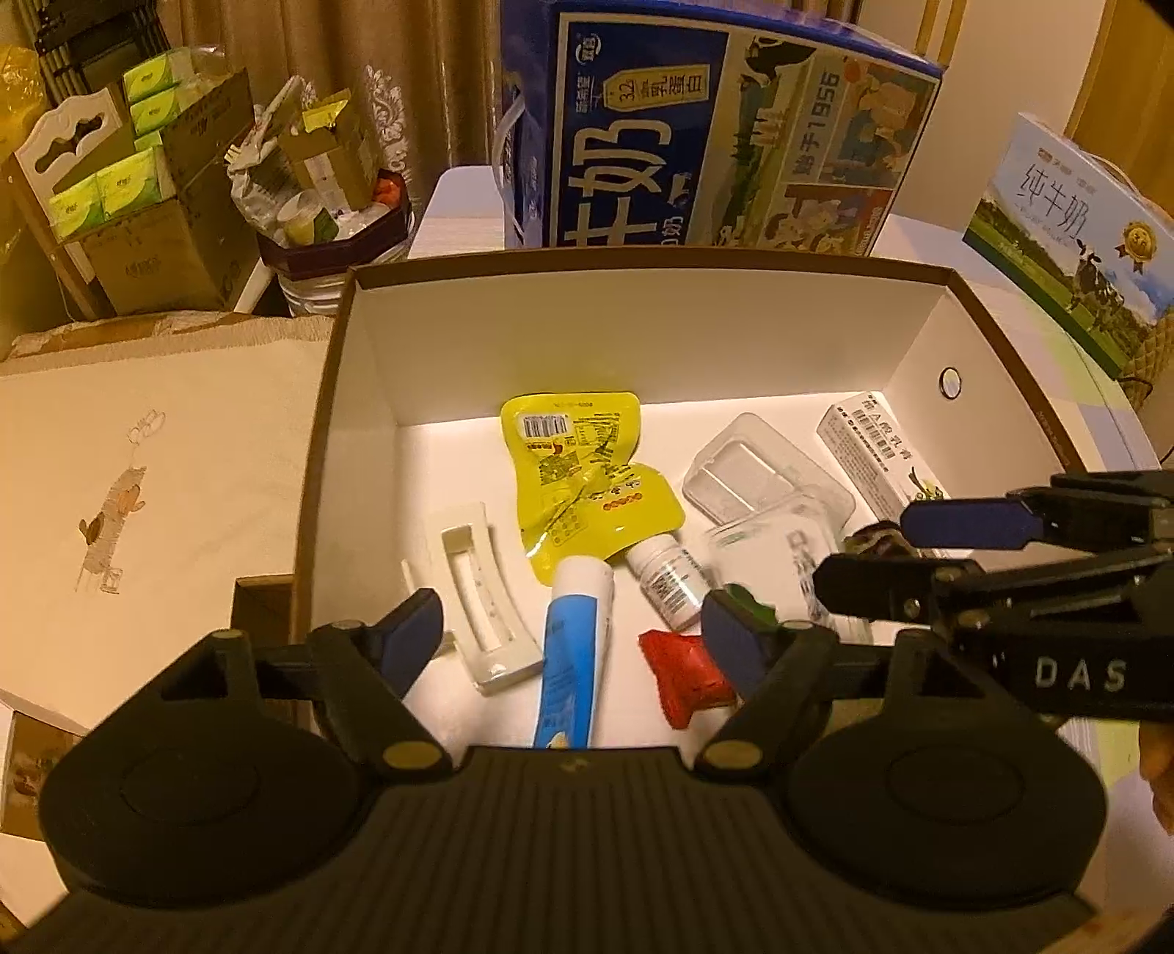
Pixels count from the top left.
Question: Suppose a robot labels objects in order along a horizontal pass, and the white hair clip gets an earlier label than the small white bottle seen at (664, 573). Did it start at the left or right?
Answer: left

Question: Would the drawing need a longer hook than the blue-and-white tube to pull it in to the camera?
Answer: yes

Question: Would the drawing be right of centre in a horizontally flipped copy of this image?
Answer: yes

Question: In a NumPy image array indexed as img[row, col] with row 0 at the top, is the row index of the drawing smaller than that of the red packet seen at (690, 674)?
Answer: yes

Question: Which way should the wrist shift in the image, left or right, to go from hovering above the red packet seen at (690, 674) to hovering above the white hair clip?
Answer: left

